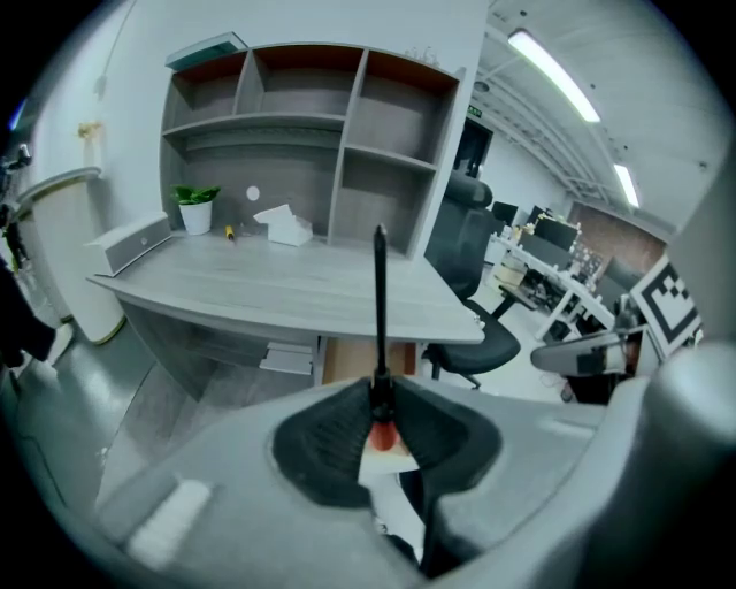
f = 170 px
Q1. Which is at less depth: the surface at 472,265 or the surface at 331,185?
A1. the surface at 331,185

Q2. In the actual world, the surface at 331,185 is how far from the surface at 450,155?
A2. 40.7 cm

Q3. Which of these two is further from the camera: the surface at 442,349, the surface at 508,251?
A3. the surface at 508,251

